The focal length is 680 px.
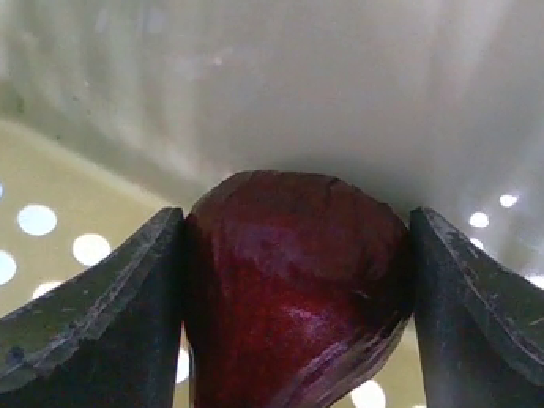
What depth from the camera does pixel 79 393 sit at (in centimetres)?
7.3

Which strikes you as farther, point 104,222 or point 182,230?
point 104,222

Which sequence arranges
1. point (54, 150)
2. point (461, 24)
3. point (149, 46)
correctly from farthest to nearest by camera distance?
1. point (54, 150)
2. point (149, 46)
3. point (461, 24)

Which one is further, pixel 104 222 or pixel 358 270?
pixel 104 222

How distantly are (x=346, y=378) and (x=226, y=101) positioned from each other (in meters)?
0.06

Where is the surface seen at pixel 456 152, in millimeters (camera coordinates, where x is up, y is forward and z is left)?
(11, 136, -38)

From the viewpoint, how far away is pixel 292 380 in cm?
12.2

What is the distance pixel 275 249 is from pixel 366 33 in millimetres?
44

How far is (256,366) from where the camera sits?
4.80 inches

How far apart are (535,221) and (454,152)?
0.076 ft

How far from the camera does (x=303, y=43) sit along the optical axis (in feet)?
0.43

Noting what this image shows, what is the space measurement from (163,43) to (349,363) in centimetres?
7.5

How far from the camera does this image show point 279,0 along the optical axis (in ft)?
0.42

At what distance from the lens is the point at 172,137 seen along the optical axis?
160mm

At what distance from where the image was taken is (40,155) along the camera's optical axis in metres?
0.17

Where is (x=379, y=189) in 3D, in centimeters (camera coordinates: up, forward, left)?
(0.3, 14.8, -2.4)

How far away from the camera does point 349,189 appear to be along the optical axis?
5.40 inches

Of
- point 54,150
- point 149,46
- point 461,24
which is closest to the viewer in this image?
point 461,24

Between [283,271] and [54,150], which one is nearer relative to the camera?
[283,271]

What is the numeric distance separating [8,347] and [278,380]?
0.186ft

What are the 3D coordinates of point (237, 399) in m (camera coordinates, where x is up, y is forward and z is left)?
(-0.034, 0.123, 0.006)

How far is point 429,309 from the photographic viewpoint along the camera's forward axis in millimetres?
117

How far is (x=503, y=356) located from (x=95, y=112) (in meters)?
0.12
